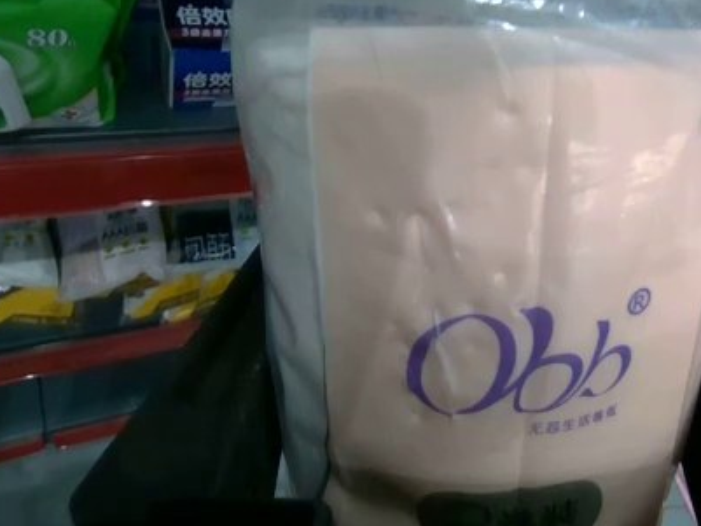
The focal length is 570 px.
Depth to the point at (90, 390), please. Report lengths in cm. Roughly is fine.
About 104 centimetres.

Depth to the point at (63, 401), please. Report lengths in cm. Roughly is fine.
About 103 centimetres.

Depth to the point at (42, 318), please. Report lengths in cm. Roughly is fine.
About 68 centimetres.

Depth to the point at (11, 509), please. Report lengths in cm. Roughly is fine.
About 103 centimetres.

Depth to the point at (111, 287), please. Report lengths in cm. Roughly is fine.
About 67 centimetres.

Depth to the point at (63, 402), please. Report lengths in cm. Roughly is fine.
About 103 centimetres.

